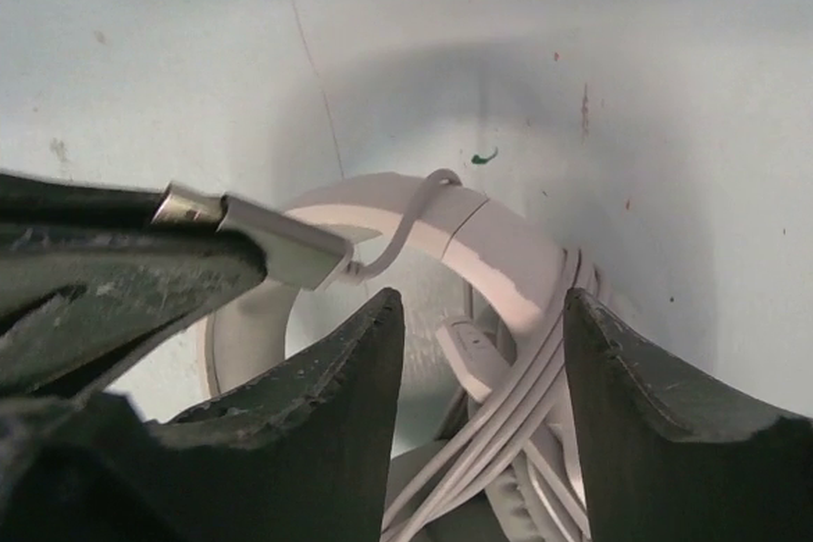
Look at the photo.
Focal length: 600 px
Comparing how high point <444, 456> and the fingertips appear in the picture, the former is lower.
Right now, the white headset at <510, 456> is 6cm from the gripper tips.
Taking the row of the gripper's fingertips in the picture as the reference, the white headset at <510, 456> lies below it.
